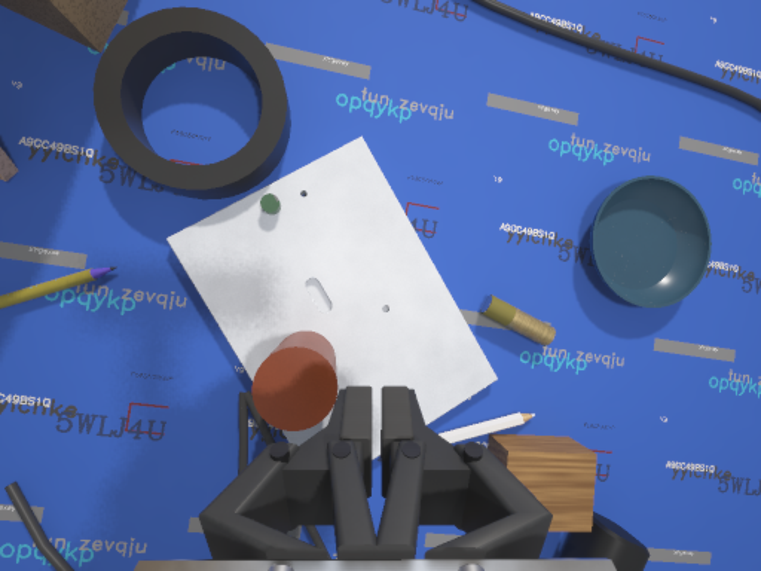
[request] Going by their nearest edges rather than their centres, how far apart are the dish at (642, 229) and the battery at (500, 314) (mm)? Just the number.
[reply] 45
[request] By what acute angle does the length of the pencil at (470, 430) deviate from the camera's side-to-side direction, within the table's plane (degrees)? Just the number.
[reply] 12
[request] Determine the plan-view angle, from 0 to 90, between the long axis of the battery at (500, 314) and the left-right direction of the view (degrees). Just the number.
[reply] 27
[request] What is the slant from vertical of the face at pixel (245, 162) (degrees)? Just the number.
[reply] 89
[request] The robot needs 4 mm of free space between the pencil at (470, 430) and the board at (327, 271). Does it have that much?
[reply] yep
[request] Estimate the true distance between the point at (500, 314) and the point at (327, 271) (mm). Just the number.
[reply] 115
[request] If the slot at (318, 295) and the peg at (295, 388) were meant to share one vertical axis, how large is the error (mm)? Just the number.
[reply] 41
